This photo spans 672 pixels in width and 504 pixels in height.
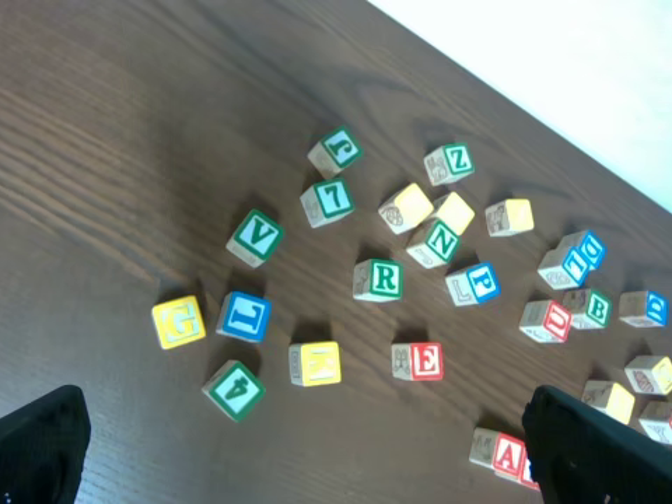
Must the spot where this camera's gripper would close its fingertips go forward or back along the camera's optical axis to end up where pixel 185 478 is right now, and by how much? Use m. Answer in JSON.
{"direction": "forward", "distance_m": 0.217}

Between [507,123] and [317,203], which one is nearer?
[317,203]

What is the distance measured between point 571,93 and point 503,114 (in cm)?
6.7

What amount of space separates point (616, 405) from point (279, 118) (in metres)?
0.414

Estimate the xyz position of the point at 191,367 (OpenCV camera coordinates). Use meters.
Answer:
(-0.107, 0.085, 0.327)

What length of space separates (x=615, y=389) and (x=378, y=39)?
41.1cm

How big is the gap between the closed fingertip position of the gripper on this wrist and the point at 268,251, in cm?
24.9

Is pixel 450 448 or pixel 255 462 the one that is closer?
pixel 255 462

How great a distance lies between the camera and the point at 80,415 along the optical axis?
0.091 m

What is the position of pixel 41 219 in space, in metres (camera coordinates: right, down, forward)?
(-0.208, -0.023, 0.305)

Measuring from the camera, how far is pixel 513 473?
0.385 meters

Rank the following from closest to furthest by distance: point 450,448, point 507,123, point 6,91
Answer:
point 6,91 < point 450,448 < point 507,123

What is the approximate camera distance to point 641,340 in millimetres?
525

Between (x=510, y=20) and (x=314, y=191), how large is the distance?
25.8 cm

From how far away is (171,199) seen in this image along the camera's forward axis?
0.345 meters

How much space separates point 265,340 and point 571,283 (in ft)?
1.022

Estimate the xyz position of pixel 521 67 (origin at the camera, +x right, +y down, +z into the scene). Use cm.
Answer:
(19.0, -18.9, 48.0)

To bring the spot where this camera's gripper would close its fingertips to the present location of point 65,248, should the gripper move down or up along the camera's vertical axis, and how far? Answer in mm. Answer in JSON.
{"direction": "up", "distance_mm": 36}

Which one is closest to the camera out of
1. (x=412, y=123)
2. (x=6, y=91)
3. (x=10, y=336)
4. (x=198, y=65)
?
(x=10, y=336)

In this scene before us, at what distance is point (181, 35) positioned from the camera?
376 millimetres

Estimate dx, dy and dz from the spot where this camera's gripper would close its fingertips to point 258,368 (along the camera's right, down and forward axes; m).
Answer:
(-0.052, 0.056, 0.252)

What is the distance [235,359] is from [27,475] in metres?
0.270

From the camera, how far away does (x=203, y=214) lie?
0.353m

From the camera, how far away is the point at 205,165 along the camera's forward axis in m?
0.362

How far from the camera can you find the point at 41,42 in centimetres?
32.9

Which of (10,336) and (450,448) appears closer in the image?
(10,336)

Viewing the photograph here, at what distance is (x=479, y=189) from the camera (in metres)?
0.473
